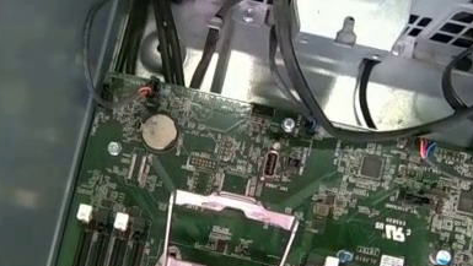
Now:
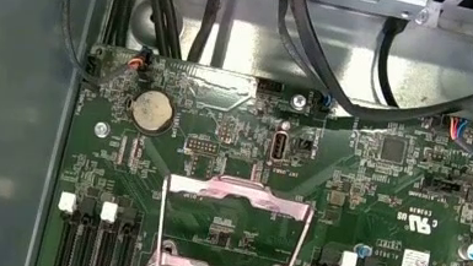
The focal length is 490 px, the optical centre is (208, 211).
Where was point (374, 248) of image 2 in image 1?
[354, 254]
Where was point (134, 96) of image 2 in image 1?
[143, 118]
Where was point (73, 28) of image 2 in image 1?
[90, 59]
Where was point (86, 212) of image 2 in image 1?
[101, 221]
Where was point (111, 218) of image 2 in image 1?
[123, 227]
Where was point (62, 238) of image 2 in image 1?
[79, 244]
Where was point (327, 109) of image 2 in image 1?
[313, 131]
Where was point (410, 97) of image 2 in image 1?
[388, 120]
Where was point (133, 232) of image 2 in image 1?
[142, 239]
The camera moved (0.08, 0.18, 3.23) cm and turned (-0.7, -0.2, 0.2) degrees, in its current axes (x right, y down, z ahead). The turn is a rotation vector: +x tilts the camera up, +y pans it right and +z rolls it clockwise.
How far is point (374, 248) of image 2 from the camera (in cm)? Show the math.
Match in image 1: (354, 254)
Lens distortion: small
With the camera's turn undone = (354, 254) rotated by (0.7, 0.2, -0.2) degrees = (356, 248)
Shift in x = 356 - 374 = -18 px
Pixels from centre = 356 - 208 = 148 px
Depth = (focal length × move right - pixels from centre × move ahead) / shift = (490 × 0.08 - 148 × 3.23) / (-18) = (39.2 - 478.04) / (-18) = -438.84 / (-18) = 24.4 cm
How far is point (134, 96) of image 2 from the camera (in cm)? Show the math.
Match in image 1: (143, 118)
Lens distortion: small
With the camera's turn undone = (143, 118) rotated by (0.7, 0.2, -0.2) degrees = (144, 112)
Shift in y = 112 - 96 = 16 px
Pixels from centre = 112 - 211 = -99 px
Depth = (focal length × move down - pixels from centre × move ahead) / shift = (490 × 0.18 - (-99) × 3.23) / 16 = (88.2 - (-319.77)) / 16 = 407.97 / 16 = 25.5 cm
